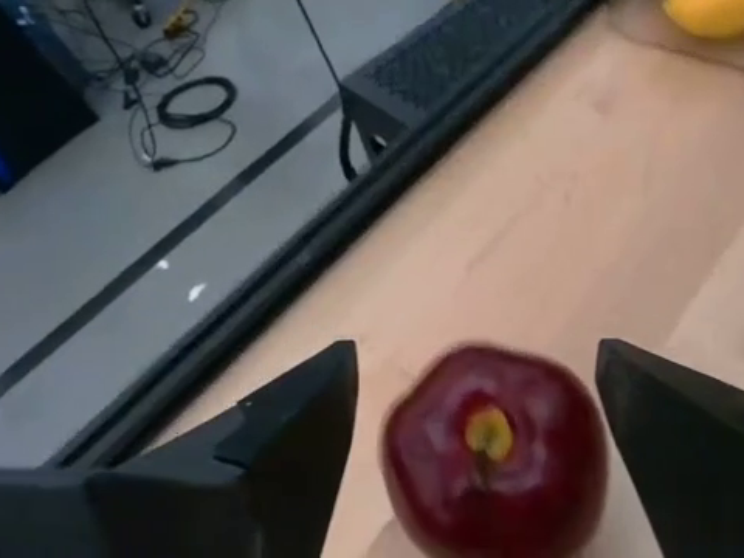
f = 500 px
Query: With the dark red apple as the destination, does the lemon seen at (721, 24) travel closer to the camera or farther from the camera?
Result: closer
Query: in this photo, which way does the lemon have to slide to end up at the dark red apple: right or left?
Result: left
Query: To head to the dark red apple, should the lemon move down or up in the image?
Result: down
